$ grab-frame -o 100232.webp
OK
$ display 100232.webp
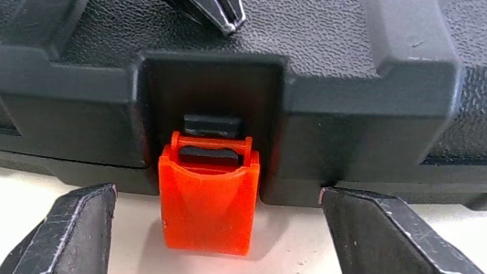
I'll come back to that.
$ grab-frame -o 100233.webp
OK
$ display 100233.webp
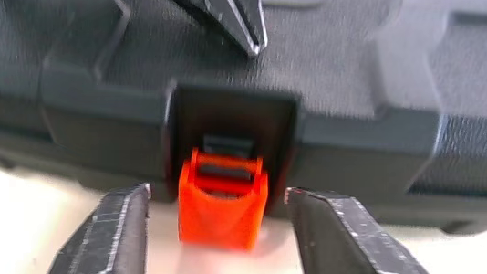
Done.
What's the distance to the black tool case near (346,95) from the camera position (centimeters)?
10.3

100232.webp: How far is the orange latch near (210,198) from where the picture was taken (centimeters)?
10.5

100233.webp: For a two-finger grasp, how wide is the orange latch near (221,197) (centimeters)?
2.8

